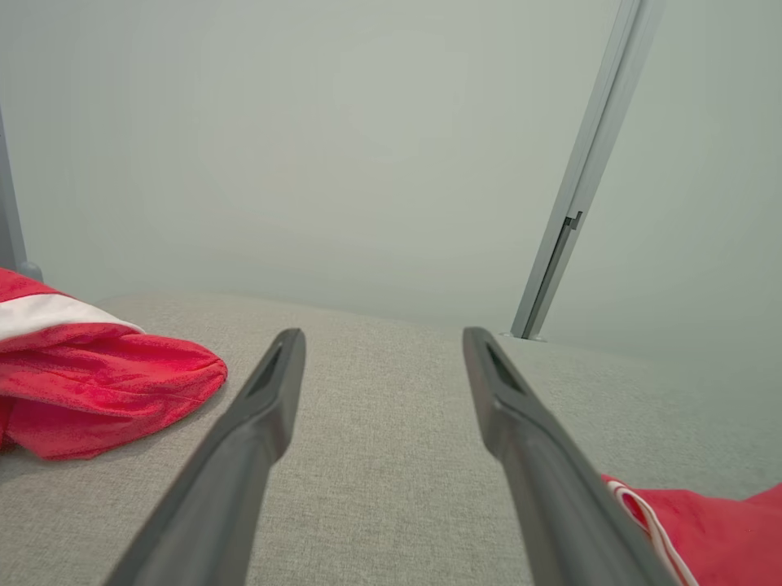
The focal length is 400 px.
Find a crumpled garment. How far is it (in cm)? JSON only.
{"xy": [19, 375], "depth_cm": 21.0}
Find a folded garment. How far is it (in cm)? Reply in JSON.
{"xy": [758, 529], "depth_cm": 22.3}
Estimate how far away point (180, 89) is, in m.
0.624
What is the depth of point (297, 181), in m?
0.690
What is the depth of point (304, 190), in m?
0.696
